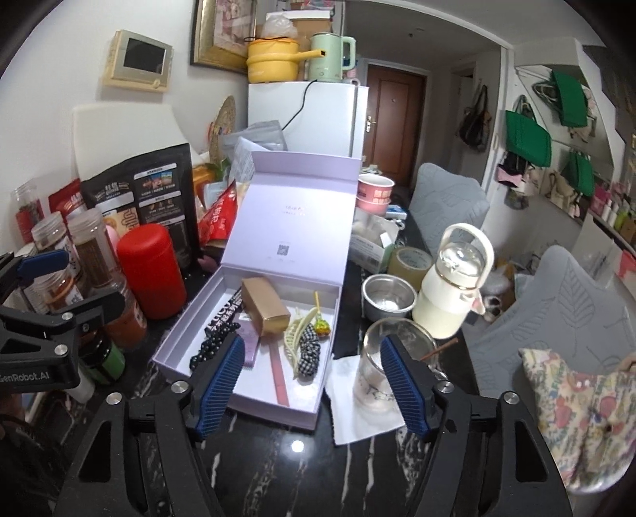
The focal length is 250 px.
Length of the straight line joining point (327,228) and point (337,459)?
[1] 359 millimetres
[2] 104 millimetres
[3] 194 millimetres
=> 1
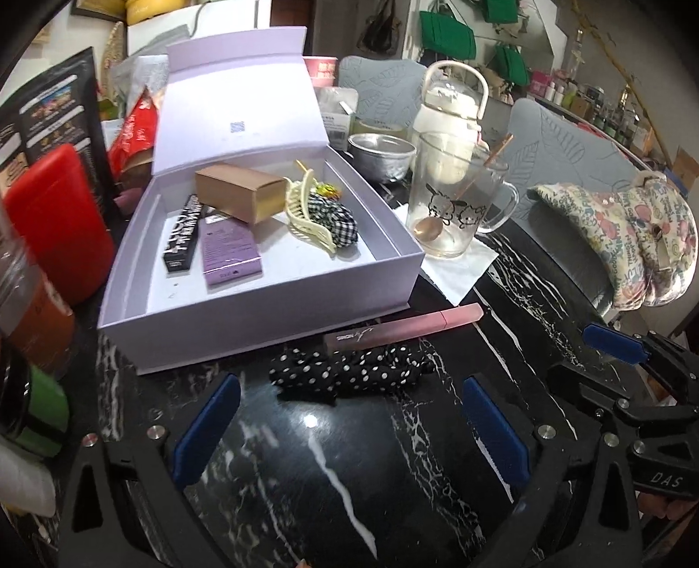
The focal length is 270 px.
Length of the straight line joining point (558,211) and point (355,413)?
[1] 447 millimetres
[2] 64 millimetres
[3] 233 millimetres
[4] 122 millimetres
=> 1
